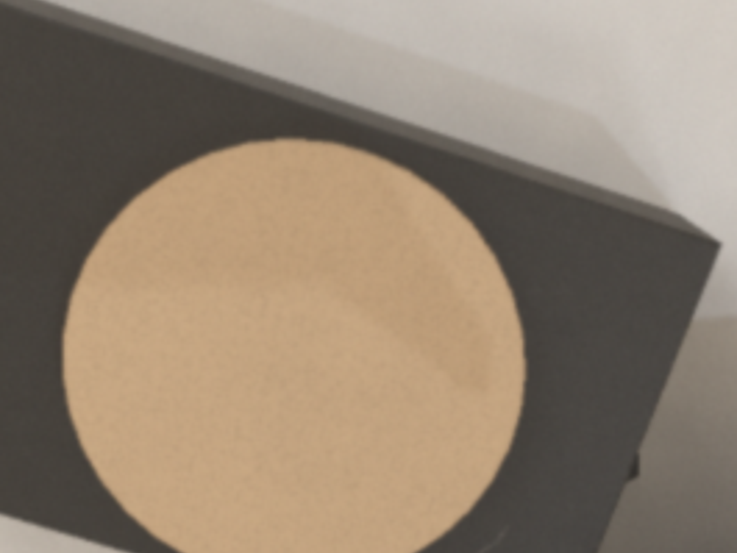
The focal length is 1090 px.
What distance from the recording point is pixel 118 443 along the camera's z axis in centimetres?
21.2

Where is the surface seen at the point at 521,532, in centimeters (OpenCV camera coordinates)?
(3.1, 5.1, 21.8)

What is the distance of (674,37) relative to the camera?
231mm

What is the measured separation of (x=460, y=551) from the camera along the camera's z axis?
21.9 cm

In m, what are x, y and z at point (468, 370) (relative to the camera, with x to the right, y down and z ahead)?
(0.019, 0.018, 0.206)

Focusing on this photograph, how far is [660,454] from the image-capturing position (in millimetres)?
252

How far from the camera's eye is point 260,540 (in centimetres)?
21.6

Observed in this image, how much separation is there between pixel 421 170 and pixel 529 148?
0.044 meters

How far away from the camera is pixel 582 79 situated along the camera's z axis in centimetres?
23.4

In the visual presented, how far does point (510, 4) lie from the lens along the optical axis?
0.231 metres

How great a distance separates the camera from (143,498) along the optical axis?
0.704 ft
